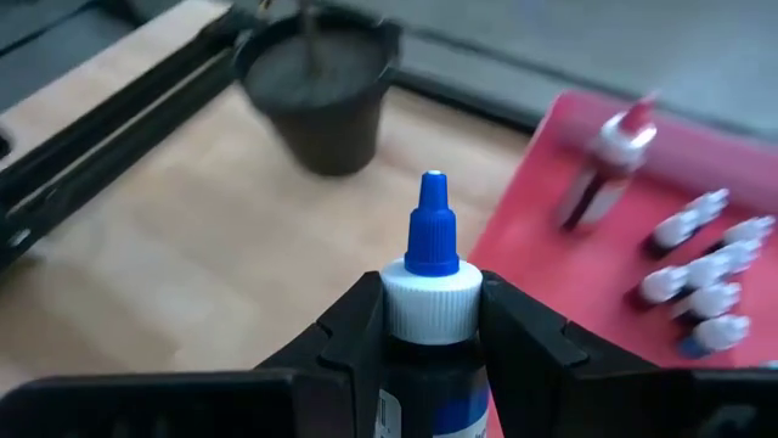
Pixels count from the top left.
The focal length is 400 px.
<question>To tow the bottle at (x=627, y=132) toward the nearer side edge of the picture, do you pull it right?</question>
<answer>yes</answer>
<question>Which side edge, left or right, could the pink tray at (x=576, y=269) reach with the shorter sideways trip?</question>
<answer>right</answer>
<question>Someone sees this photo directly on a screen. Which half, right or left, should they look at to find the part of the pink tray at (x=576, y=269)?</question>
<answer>right</answer>
